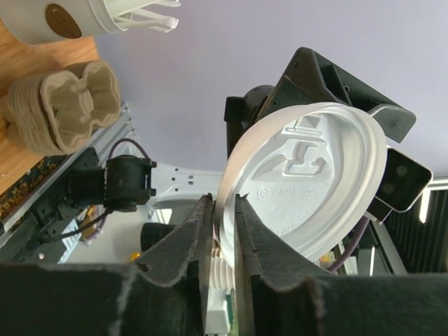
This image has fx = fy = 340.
<question>the moulded cardboard cup tray at (62,110) how wide
Report lengths in centimeters. No need to be exact. It may not be in the frame, in which case answer 'unknown'.</question>
<answer>Maybe 11 centimeters.</answer>
